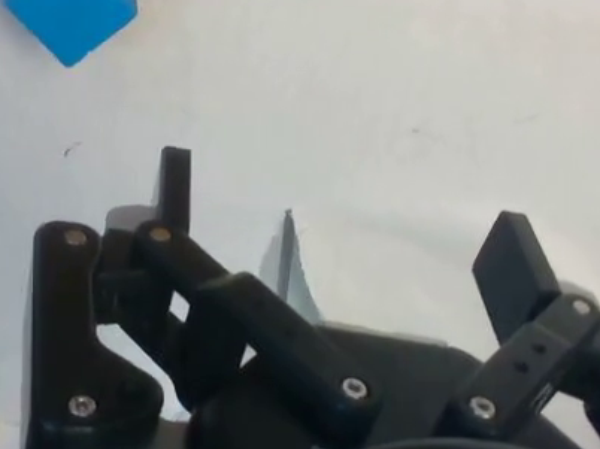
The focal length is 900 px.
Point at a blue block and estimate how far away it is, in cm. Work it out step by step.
Location: (72, 2)
Edge pixels: (12, 12), (136, 12)
Size in the image = 136 − 12 = 124 px
Physical size ≈ 6.3 cm
Depth = focal length × physical size / size in the image = 900 × 6.3 / 124 = 45.7 cm
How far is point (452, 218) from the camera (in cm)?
65.8
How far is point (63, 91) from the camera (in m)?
0.559
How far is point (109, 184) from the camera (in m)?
0.610
